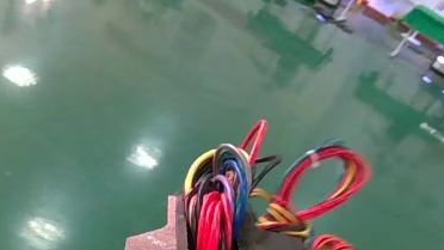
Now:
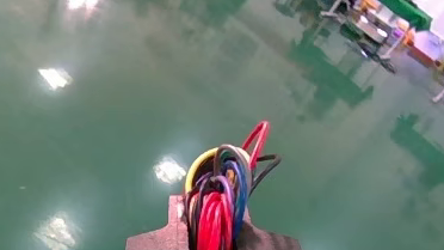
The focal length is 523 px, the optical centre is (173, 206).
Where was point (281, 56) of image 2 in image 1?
[240, 29]
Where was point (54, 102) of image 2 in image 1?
[25, 94]
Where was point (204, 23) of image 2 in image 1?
[162, 4]
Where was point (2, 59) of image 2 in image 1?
out of view
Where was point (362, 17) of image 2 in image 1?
out of view
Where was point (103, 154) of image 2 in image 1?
[79, 137]
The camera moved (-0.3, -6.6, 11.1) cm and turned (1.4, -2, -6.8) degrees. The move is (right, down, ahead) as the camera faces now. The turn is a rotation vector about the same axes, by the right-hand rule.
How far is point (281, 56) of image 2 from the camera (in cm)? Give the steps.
Same point in image 1: (240, 29)
Lens distortion: small
Without the rotation = (240, 29) rotated by (-1.4, 2, 6.8) degrees = (278, 52)
Parallax in y = 52 - 56 = -4 px, too small to triangulate
Estimated depth ~ 356.3 cm
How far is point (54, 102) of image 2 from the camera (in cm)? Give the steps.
Same point in image 1: (25, 94)
Lens distortion: small
Without the rotation = (25, 94) rotated by (-1.4, 2, 6.8) degrees = (59, 93)
Parallax in y = 93 - 102 = -9 px, too small to triangulate
Estimated depth ~ 210.8 cm
